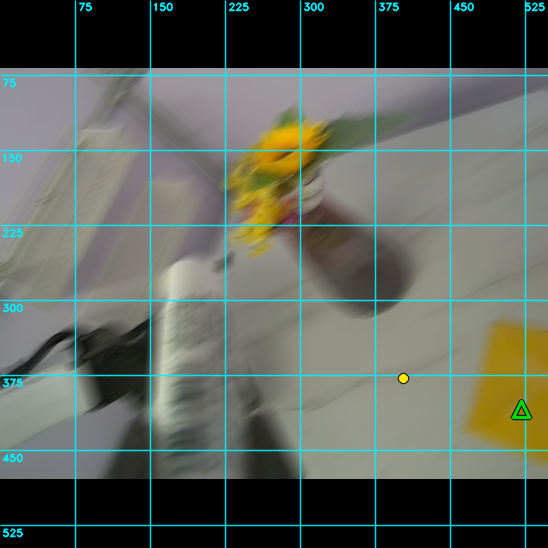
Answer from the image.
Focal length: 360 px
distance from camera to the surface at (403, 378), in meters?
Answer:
0.477 m, roughly.
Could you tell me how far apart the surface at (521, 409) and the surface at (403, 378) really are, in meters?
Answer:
roughly 0.107 m
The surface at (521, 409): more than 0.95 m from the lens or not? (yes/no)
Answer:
No.
